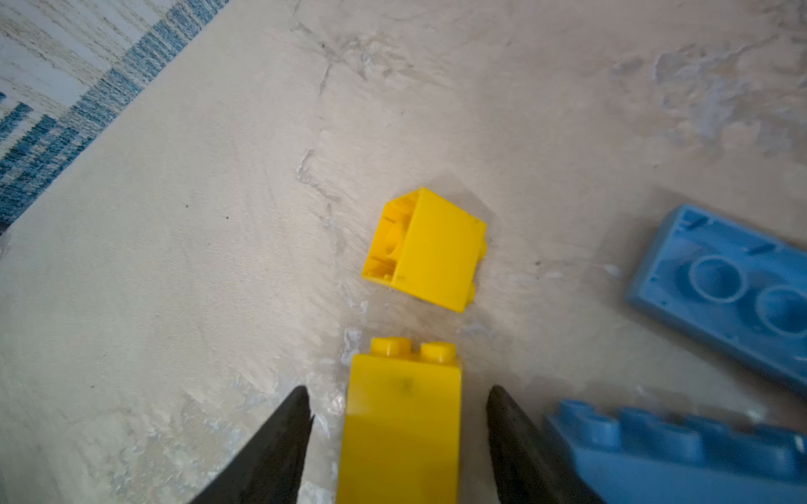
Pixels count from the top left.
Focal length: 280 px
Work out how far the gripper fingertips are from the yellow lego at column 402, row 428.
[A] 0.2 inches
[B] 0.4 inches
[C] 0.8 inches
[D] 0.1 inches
[C]

